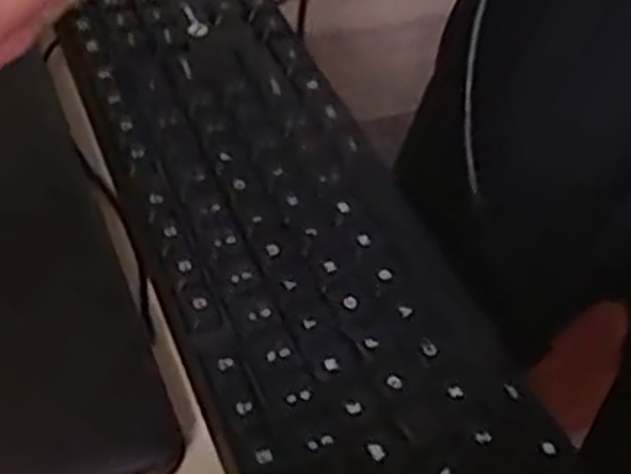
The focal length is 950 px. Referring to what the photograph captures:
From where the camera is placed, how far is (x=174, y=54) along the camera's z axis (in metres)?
0.458

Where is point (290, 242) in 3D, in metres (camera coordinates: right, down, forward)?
(-0.011, 0.002, 0.387)

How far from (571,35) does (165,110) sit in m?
0.233

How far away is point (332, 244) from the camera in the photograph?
39.0 cm

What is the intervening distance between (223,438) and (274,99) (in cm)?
18.3

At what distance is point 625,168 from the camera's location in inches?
21.25

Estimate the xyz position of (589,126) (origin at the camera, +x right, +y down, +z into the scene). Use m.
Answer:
(0.148, -0.061, 0.538)

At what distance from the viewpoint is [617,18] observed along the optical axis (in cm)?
52.2

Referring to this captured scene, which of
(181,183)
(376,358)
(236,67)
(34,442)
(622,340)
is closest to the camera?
(34,442)

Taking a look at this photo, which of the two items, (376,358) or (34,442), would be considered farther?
(376,358)

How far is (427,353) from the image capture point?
1.177 feet

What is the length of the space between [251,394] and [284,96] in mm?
168

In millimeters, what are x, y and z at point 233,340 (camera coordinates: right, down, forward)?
(-31, 38, 350)

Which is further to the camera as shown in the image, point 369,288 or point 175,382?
point 369,288

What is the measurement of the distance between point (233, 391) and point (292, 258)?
2.64 inches

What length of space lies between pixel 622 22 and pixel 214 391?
0.320 m

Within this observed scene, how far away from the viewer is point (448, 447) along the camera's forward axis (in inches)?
13.14

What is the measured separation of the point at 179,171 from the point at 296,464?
0.143m

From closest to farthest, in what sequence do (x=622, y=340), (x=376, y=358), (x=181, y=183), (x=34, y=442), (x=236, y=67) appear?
(x=34, y=442) → (x=376, y=358) → (x=181, y=183) → (x=236, y=67) → (x=622, y=340)

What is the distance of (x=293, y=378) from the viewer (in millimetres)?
342

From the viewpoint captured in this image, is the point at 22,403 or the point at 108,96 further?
the point at 108,96

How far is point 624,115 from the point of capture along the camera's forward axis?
53.4 cm

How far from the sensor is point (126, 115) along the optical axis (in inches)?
16.53
